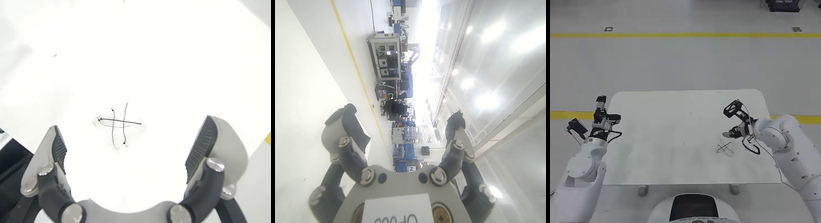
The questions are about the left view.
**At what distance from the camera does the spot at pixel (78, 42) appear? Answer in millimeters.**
The spot at pixel (78, 42) sits about 335 millimetres away.

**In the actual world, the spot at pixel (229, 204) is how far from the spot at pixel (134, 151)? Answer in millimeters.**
Looks like 277 millimetres.

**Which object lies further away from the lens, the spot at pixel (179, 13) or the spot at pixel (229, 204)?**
The spot at pixel (179, 13) lies farther out.

